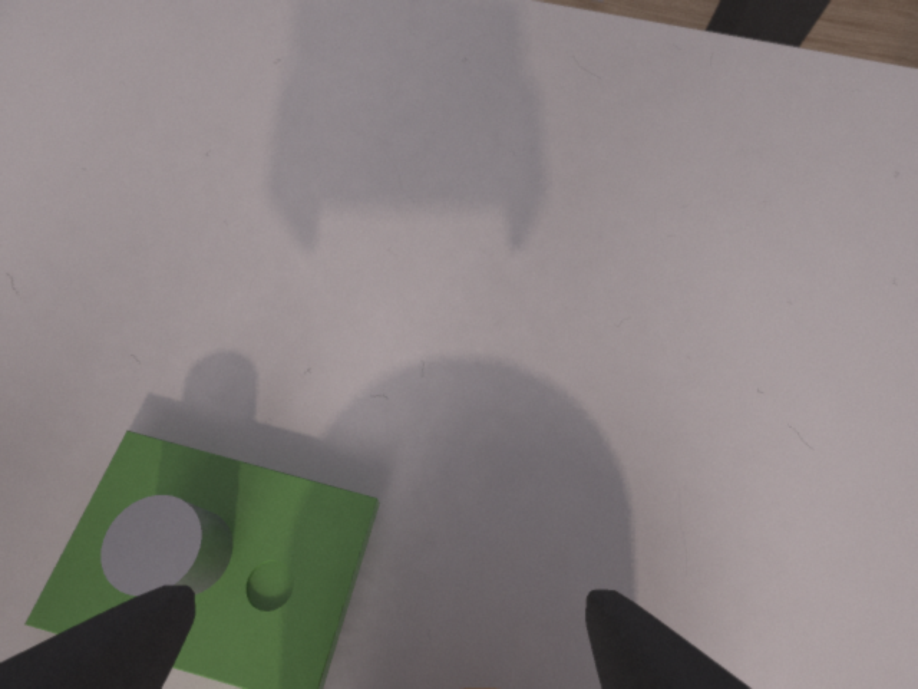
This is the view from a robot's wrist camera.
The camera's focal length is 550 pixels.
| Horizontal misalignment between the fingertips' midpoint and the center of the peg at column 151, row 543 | 7.5 cm |
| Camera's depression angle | 65° |
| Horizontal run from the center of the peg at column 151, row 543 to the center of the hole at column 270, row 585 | 3.0 cm |
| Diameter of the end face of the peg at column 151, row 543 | 2.8 cm |
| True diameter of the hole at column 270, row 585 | 1.6 cm |
